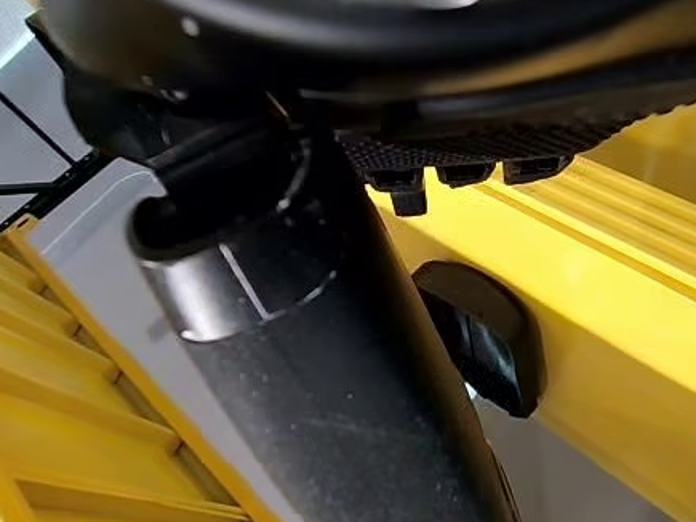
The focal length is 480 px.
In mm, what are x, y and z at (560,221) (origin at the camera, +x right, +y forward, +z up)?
(132, 291, 25)

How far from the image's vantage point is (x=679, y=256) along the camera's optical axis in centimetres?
25.5

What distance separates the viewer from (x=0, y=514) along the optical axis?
1.019ft

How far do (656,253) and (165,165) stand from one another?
0.280 m

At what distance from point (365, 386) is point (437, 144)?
1.51 inches

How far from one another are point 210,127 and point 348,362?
1.31 inches

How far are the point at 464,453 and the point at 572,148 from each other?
0.052m

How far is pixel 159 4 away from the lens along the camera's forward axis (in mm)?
52

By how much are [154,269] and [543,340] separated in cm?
41.1

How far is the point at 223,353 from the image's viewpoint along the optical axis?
64 mm

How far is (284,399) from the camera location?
0.066 metres

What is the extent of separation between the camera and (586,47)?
50 millimetres

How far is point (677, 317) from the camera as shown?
0.257 metres

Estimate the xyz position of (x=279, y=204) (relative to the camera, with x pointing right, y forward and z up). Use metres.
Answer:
(-0.008, 0.058, 0.006)

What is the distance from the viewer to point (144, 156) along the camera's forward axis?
0.204ft

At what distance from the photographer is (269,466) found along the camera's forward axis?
0.074m

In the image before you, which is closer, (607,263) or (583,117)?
(583,117)

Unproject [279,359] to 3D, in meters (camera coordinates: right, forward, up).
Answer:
(-0.009, 0.063, -0.013)

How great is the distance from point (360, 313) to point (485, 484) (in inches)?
1.58

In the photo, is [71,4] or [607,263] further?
[607,263]

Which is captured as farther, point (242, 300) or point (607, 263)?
point (607, 263)
